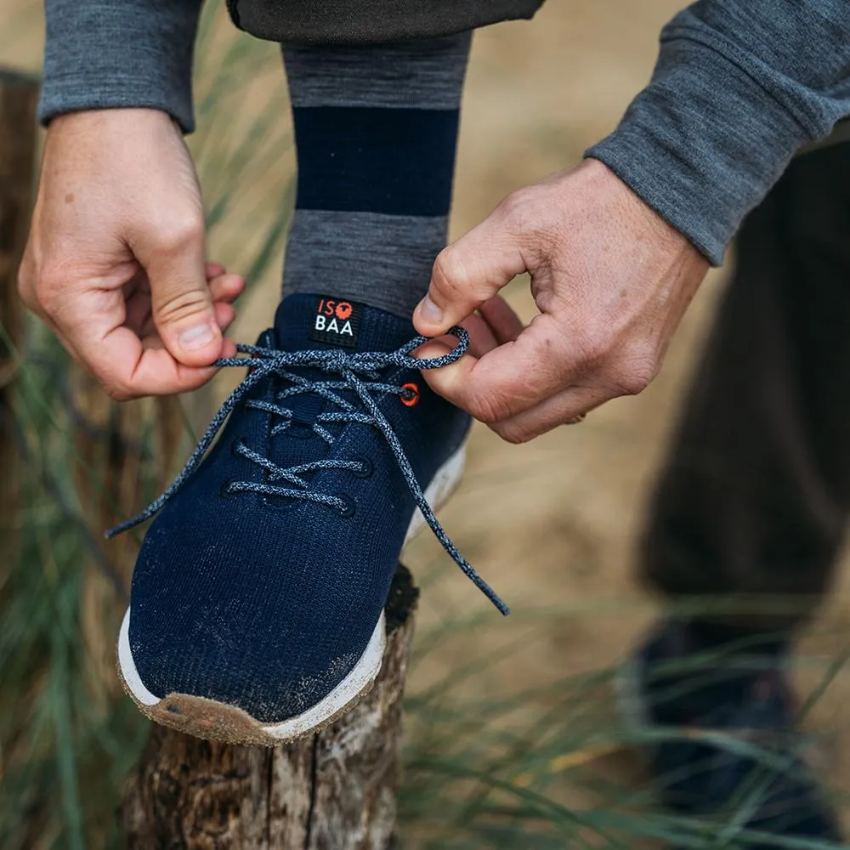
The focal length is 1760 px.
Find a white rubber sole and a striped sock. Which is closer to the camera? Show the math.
White rubber sole: pixel (314, 716), depth ~ 69.8 cm
Striped sock: pixel (372, 168), depth ~ 79.1 cm
Comparison: 69.8 < 79.1
Answer: white rubber sole
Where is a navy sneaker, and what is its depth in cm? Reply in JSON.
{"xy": [292, 529], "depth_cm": 71.5}
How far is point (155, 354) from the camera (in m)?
0.777
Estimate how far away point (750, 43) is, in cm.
71.0
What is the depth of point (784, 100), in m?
0.708
